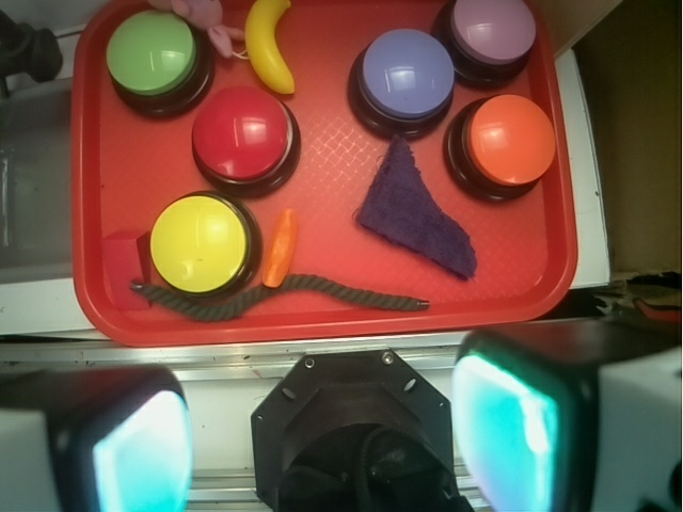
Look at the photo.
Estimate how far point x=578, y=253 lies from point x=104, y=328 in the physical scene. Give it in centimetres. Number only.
40.2
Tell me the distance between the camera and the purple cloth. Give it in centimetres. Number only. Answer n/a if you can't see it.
27.1
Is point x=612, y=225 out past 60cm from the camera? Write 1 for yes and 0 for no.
0
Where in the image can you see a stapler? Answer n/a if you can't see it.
n/a
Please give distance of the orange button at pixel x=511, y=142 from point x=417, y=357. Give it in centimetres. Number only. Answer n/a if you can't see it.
17.9
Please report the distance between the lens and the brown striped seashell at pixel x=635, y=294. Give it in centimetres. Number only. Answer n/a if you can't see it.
n/a
